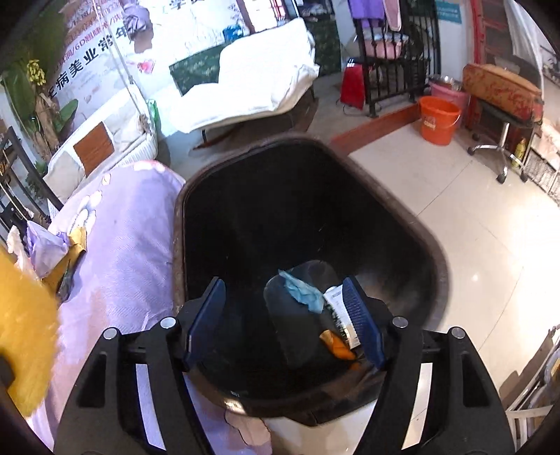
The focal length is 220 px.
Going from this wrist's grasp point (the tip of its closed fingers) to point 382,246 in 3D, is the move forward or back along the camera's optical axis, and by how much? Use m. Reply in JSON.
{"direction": "forward", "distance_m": 0.074}

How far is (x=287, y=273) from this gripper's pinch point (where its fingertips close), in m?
0.358

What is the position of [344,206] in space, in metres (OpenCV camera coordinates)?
(0.076, -0.025, 0.262)

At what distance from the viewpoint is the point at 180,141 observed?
1.734m

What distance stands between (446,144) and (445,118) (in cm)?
20.9

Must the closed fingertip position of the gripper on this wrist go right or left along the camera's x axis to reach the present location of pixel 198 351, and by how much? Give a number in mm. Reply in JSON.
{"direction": "left", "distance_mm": 35}

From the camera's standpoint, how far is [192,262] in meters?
0.200

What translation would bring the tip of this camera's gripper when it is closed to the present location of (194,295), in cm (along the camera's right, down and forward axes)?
(-8.0, 2.4, 4.3)

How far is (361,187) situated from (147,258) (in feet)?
0.707

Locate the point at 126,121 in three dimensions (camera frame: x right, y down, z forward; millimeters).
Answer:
(-1205, -803, 1173)

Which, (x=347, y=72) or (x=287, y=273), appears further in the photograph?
(x=347, y=72)

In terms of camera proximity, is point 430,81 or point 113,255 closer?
point 113,255

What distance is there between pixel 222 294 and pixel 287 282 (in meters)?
0.368

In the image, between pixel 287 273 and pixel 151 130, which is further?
pixel 151 130

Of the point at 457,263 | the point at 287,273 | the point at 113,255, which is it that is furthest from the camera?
the point at 457,263

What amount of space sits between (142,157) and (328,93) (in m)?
1.552

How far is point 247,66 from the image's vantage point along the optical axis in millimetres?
1291

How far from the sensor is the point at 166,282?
16.4cm

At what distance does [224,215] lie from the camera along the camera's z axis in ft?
1.063

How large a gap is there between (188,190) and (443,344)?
0.288 metres

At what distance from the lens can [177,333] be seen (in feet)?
0.227

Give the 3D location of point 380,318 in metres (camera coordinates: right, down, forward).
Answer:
(0.040, 0.038, 0.077)

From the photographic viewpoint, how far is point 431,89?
3.504ft

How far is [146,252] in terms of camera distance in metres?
0.169

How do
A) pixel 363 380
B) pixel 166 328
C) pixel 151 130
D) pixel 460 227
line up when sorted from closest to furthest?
pixel 166 328
pixel 363 380
pixel 460 227
pixel 151 130

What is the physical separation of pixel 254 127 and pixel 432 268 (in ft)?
4.837

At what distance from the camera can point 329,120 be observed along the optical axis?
1242mm
